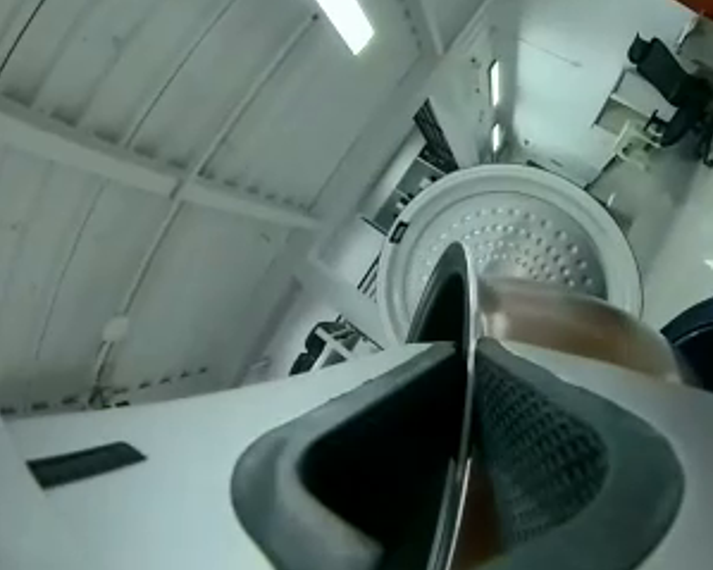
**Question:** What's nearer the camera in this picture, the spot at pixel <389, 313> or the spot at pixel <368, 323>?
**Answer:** Should be the spot at pixel <389, 313>.

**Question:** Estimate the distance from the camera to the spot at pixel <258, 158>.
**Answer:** 2.54 m, roughly.

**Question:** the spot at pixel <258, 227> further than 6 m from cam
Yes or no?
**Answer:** no

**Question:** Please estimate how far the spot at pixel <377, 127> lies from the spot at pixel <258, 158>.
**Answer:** Close to 1.26 m.

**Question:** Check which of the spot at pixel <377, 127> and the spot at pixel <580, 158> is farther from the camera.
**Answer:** The spot at pixel <580, 158> is farther.

